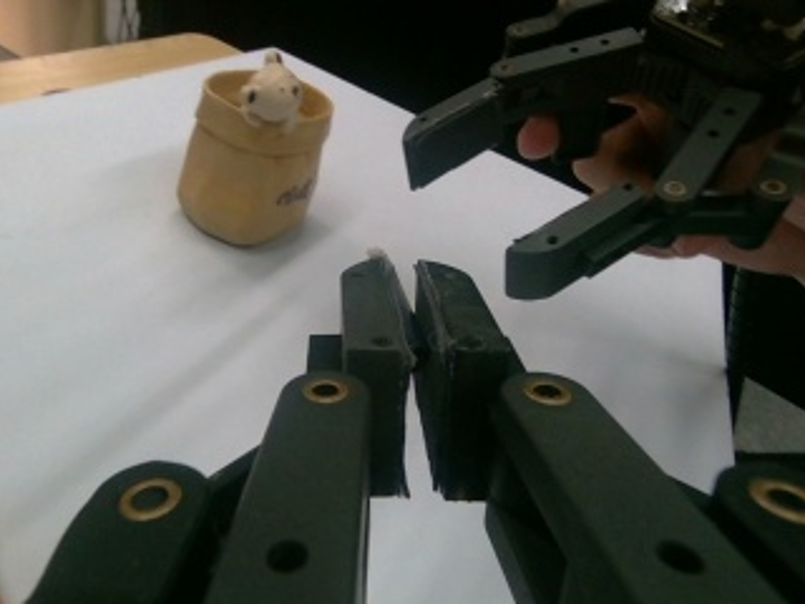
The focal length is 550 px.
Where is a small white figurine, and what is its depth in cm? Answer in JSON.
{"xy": [270, 94], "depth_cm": 25.6}
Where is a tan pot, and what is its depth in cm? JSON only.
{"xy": [247, 172], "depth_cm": 28.6}
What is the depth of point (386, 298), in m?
0.096
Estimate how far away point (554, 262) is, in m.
0.151
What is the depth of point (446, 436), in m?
0.083
